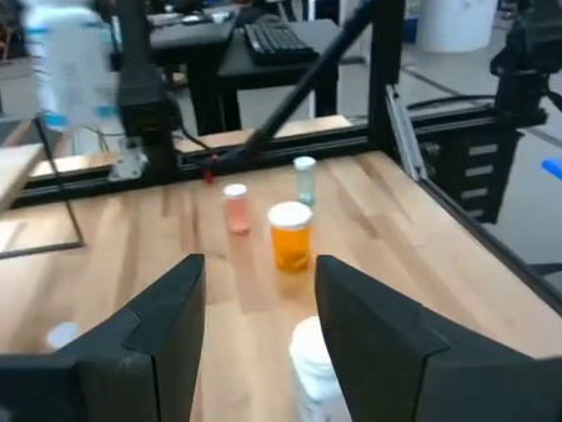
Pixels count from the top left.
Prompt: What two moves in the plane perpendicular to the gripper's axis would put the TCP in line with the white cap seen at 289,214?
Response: right 2.2 in; down 4.0 in

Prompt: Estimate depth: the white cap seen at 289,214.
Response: 16.6 in

